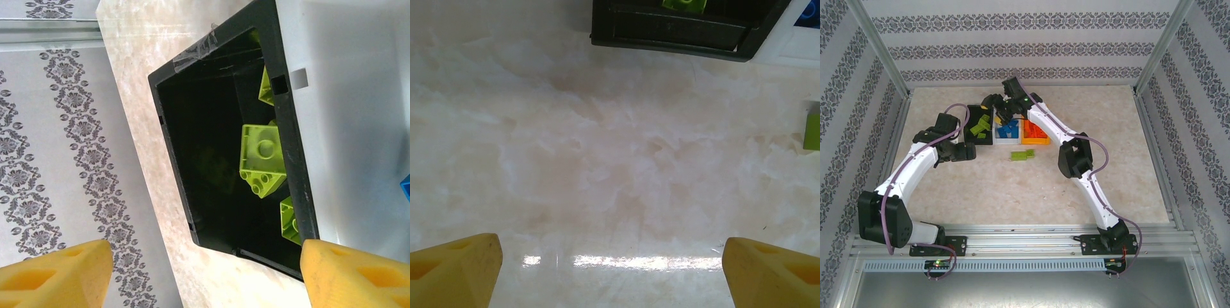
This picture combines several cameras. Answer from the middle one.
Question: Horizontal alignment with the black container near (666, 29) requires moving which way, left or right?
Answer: Right.

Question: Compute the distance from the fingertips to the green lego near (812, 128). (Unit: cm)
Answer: ~22.7 centimeters.

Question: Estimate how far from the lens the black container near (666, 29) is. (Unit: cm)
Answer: ~16.9 centimeters.

